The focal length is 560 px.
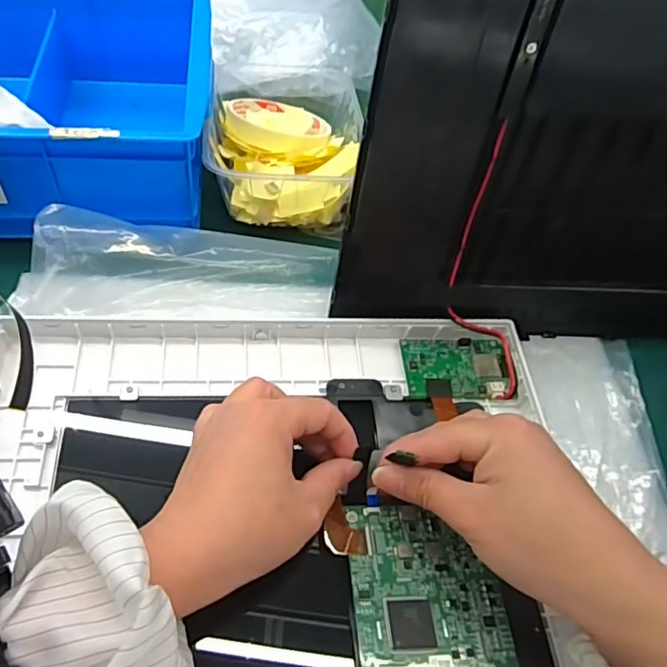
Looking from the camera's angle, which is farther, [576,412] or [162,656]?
[576,412]

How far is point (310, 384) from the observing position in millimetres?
327

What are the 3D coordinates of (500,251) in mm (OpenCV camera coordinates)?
(90, -44, 332)

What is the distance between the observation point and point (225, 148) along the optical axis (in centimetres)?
41.4

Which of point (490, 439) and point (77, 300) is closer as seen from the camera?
point (490, 439)

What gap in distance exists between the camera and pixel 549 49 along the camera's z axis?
0.265 meters

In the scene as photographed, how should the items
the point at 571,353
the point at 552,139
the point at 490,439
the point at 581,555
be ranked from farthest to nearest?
1. the point at 571,353
2. the point at 552,139
3. the point at 490,439
4. the point at 581,555

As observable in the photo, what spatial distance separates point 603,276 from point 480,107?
0.142 m

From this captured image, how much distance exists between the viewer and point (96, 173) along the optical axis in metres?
0.342

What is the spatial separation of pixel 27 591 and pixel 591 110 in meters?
0.318

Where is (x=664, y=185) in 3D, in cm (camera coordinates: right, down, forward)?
(16.9, -7.6, 32.3)

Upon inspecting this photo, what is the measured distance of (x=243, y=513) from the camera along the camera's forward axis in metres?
0.215

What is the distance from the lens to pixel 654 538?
0.316 meters

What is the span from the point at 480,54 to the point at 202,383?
0.210 m

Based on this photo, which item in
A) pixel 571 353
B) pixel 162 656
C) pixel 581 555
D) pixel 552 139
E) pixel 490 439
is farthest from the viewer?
pixel 571 353

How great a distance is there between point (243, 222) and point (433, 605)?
0.895ft

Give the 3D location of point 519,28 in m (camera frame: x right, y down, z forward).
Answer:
(0.075, -0.127, 0.254)

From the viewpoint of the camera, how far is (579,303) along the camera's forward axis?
0.368 metres

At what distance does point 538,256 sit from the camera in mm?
340

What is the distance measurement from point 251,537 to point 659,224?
280mm

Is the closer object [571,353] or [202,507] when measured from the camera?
[202,507]

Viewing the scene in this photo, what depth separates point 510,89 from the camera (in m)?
0.274
